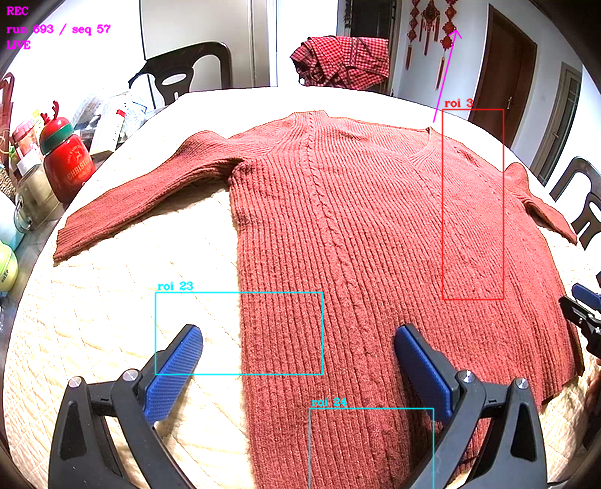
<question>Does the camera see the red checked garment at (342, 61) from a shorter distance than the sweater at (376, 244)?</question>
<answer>No.</answer>
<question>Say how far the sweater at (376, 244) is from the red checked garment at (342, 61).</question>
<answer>They're about 100.4 cm apart.</answer>
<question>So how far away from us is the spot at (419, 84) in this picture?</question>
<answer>Around 194.6 cm.</answer>
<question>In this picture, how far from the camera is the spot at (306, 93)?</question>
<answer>About 39.0 cm from the camera.</answer>
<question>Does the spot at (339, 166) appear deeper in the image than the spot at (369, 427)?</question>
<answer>Yes.</answer>
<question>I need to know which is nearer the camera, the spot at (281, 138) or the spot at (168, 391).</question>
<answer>the spot at (168, 391)</answer>
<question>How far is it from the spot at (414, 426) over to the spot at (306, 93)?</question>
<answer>~52.5 cm</answer>
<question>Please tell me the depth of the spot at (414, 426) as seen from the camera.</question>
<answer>I'd say 7.2 cm.</answer>
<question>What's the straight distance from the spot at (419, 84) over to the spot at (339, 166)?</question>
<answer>My estimate is 310.2 cm.</answer>
